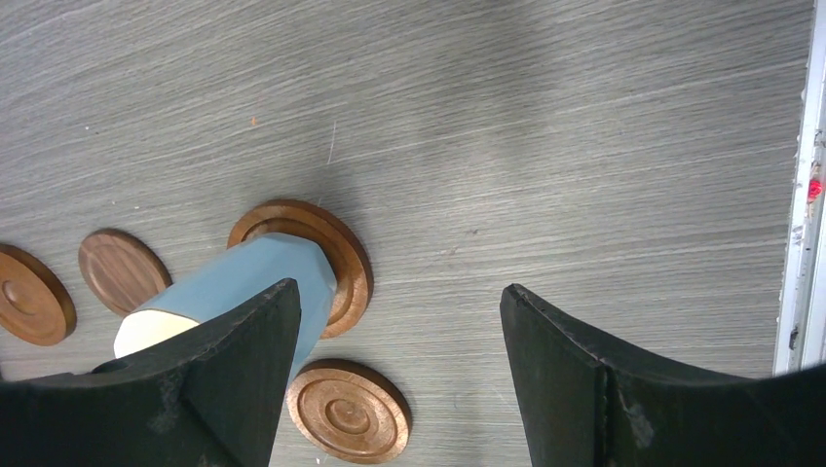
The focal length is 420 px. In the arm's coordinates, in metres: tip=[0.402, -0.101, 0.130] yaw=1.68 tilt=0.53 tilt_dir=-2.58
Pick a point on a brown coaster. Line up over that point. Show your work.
Brown coaster: at (38, 318)
Where the gripper would land: (449, 194)
Offset right in the picture ≈ -0.399 m
Offset up in the picture ≈ -0.158 m
Picture right, in the arm's axes = (cos(yaw), sin(yaw)) = (cos(1.68), sin(1.68)) = (-0.109, 0.994)
Picture up, in the arm's axes = (-sin(yaw), cos(yaw)) = (-0.994, -0.109)
Move = offset right × picture right + offset up × picture up = -0.399 × (-0.109, 0.994) + (-0.158) × (-0.994, -0.109) = (0.201, -0.379) m
New position = tip + move = (0.402, -0.101) + (0.201, -0.379) = (0.603, -0.480) m
Distance to move = √(0.201² + (-0.379)²) = 0.429 m
Already lined up (within 0.02 m)? 0.429 ≥ 0.02, so no
